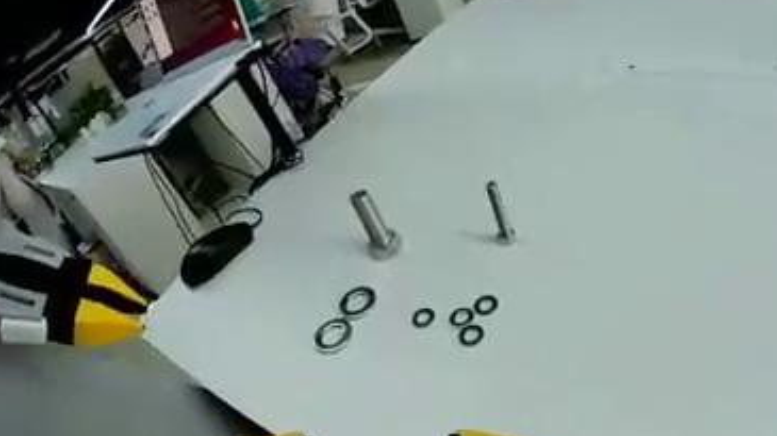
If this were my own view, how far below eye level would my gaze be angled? ~34°
